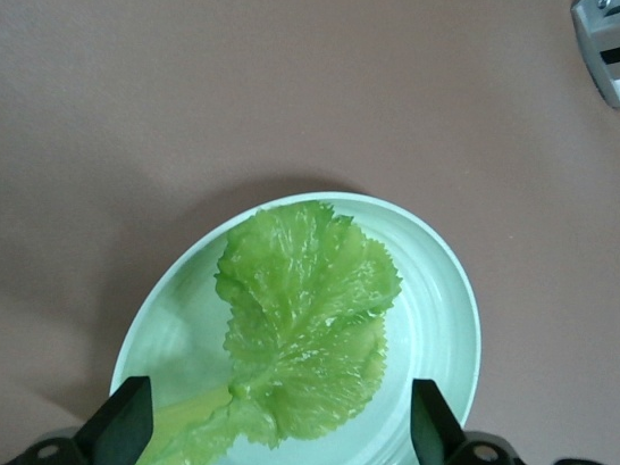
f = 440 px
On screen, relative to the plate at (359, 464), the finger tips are higher.
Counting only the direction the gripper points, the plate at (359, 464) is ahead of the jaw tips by 0.086 m.
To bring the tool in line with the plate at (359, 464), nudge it right.
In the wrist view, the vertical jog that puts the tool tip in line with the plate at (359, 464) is 0.079 m down.
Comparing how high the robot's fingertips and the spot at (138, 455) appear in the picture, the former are higher.
